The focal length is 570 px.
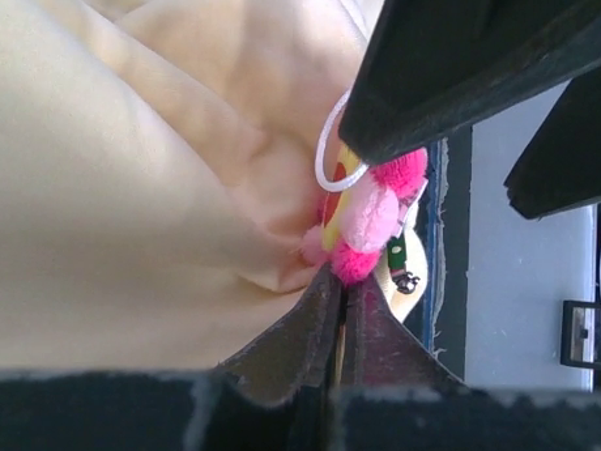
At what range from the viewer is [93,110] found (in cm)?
14.9

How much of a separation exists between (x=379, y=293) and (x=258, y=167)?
88mm

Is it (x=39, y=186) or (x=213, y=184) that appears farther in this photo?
(x=213, y=184)

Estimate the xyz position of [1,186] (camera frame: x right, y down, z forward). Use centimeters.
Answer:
(-7.1, -1.0, 14.6)

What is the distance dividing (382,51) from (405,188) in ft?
0.109

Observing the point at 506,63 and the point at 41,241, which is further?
the point at 41,241

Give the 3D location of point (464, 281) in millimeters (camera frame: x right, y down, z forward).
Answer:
(110, 38, 367)

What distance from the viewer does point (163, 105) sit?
0.170 metres

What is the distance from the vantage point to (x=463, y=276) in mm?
367

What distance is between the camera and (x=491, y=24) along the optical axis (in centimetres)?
8.2

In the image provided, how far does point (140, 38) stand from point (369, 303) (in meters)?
0.110

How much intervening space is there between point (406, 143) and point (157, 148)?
0.282 feet

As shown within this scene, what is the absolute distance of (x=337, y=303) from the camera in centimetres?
11.1

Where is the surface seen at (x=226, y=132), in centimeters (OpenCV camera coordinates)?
(-2.3, -3.0, 18.3)

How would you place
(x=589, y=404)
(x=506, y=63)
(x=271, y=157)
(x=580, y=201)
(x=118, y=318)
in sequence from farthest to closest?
(x=271, y=157) > (x=118, y=318) > (x=580, y=201) > (x=506, y=63) > (x=589, y=404)

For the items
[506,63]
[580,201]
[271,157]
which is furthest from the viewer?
[271,157]

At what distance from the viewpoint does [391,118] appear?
0.099 m

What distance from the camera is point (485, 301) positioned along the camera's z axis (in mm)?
401

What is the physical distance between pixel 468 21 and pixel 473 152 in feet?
1.004

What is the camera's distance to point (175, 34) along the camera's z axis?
0.173 m

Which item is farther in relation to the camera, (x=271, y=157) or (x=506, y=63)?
(x=271, y=157)

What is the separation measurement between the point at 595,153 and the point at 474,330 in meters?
0.277

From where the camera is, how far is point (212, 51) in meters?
0.176
